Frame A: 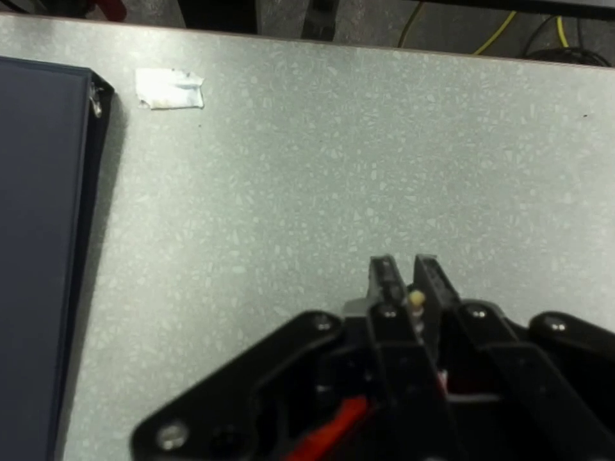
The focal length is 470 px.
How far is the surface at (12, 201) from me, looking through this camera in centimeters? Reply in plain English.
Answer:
It's 25.4 centimeters away.
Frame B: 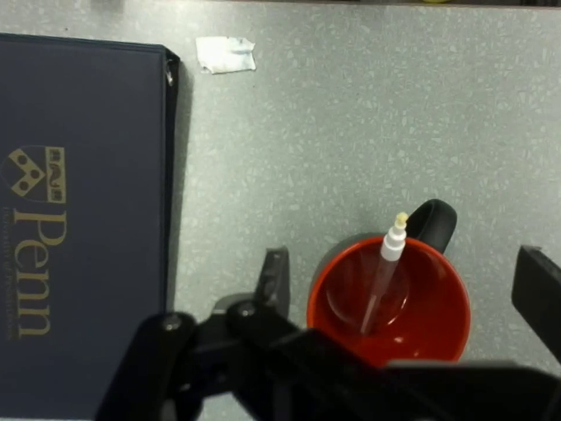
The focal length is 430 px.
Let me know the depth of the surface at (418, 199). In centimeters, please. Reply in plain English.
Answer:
It's about 31.5 centimeters away.
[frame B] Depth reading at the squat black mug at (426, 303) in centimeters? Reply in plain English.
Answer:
Around 28.1 centimeters.
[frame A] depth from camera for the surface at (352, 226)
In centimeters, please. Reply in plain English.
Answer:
Maybe 29.5 centimeters.
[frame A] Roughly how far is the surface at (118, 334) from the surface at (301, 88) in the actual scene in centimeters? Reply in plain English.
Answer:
Roughly 18.7 centimeters in a straight line.
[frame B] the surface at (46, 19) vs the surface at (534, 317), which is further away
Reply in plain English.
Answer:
The more distant is the surface at (46, 19).
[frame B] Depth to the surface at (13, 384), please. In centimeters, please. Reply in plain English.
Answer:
Looks like 32.3 centimeters.
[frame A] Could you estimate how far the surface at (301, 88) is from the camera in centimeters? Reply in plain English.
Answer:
Looks like 29.6 centimeters.
